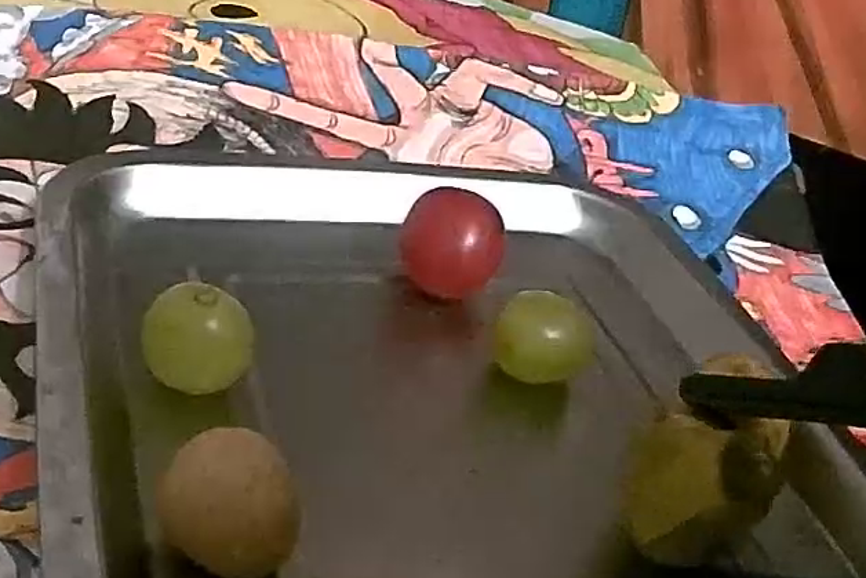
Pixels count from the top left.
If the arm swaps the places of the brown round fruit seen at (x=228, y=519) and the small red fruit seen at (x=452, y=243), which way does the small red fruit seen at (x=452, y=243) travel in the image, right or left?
left
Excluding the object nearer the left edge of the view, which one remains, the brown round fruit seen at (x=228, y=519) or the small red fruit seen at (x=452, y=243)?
the small red fruit
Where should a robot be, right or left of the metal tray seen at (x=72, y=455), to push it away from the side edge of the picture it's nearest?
left
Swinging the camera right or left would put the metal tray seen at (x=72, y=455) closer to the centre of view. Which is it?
left
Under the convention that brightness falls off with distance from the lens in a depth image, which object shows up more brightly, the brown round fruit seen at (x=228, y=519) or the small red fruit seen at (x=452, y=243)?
the brown round fruit
